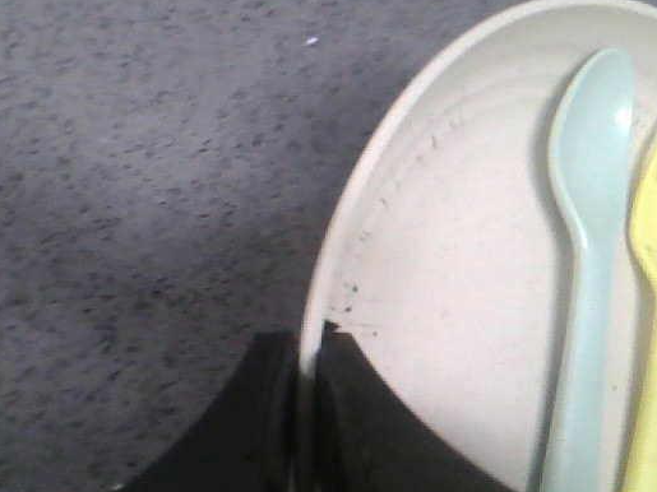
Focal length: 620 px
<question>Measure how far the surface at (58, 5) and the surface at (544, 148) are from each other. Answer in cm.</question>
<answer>about 16.0 cm</answer>
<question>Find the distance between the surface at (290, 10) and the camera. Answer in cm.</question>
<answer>about 23.9 cm</answer>
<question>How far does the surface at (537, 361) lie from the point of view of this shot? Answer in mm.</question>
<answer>about 177 mm</answer>
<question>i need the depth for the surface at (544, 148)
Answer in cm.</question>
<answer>about 17.8 cm</answer>
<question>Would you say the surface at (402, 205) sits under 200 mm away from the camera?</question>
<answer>yes</answer>
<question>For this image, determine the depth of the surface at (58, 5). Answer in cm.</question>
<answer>about 20.2 cm</answer>
